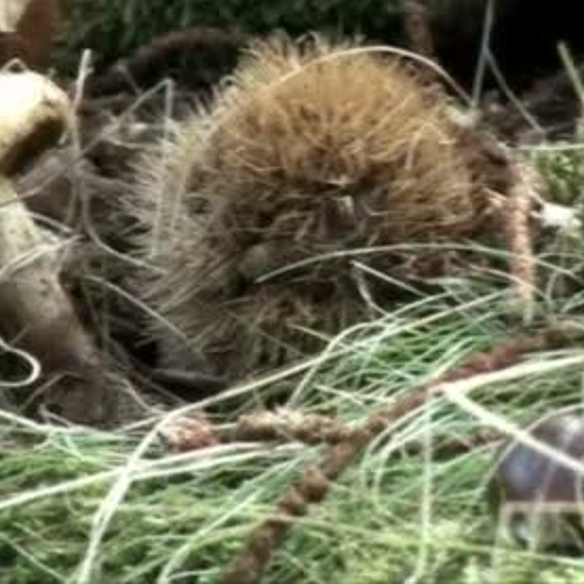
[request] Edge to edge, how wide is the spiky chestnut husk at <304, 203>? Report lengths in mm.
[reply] The spiky chestnut husk at <304, 203>: about 64 millimetres.
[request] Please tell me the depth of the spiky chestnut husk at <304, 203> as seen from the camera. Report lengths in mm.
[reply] Roughly 521 millimetres.
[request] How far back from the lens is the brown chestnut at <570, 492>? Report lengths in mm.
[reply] Close to 433 millimetres.
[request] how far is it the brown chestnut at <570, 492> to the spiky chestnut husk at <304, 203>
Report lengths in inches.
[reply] Approximately 4.2 inches.
